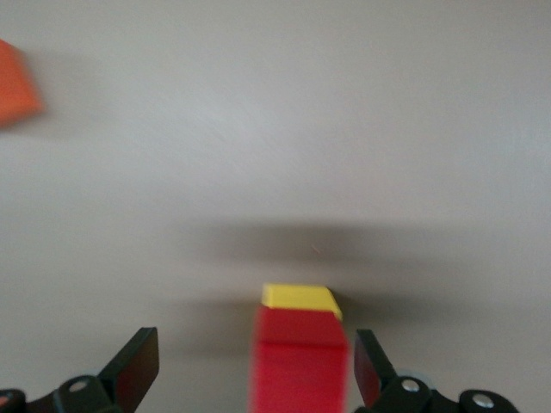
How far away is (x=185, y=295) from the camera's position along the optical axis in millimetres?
268

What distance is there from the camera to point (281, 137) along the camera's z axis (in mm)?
256

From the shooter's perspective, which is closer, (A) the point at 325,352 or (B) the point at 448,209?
(A) the point at 325,352

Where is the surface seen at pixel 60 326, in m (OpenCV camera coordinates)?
(-0.178, 0.095, 0.270)

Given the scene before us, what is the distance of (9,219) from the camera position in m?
0.260

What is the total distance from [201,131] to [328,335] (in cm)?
17.2

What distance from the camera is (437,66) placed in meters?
0.252

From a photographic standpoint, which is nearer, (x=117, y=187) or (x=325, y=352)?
(x=325, y=352)

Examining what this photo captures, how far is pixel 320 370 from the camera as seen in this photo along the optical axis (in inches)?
6.87

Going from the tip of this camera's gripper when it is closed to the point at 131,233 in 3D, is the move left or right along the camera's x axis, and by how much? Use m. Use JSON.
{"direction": "left", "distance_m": 0.106}

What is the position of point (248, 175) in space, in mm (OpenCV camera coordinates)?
(-23, -27, 259)

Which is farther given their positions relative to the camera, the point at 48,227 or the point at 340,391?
the point at 48,227

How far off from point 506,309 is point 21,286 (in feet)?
1.298

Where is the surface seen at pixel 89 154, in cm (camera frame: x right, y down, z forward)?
(-14.6, -4.3, 25.6)

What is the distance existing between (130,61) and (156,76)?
2.2 cm

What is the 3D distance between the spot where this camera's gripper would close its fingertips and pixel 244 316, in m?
0.110

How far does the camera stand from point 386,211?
0.862ft

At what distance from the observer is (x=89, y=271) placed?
0.871ft

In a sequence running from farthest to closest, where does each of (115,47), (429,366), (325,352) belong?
(429,366), (115,47), (325,352)

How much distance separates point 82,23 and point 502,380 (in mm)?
438

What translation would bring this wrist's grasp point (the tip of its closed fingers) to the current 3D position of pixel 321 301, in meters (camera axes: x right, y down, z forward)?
(0.041, 0.003, 0.074)

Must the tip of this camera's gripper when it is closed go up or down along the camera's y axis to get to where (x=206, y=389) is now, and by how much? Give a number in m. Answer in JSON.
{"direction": "down", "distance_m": 0.087}

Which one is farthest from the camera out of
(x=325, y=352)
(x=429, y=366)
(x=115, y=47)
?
(x=429, y=366)

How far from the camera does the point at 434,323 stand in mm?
273

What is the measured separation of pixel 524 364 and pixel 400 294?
123mm

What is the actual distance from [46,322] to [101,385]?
215 millimetres

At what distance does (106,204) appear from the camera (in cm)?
26.0
